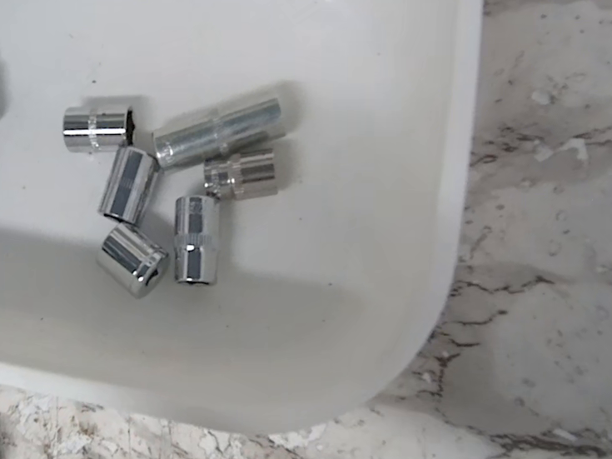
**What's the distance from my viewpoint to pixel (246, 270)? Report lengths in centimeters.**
About 20.8 cm.

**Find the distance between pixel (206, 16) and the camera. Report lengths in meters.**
About 0.224 m.

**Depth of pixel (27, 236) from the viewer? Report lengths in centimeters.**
About 20.7 cm.

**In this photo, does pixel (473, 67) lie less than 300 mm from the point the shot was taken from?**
Yes.

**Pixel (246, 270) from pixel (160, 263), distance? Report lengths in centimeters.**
About 3.2 cm.

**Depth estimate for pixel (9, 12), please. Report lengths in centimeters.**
About 22.5 cm.

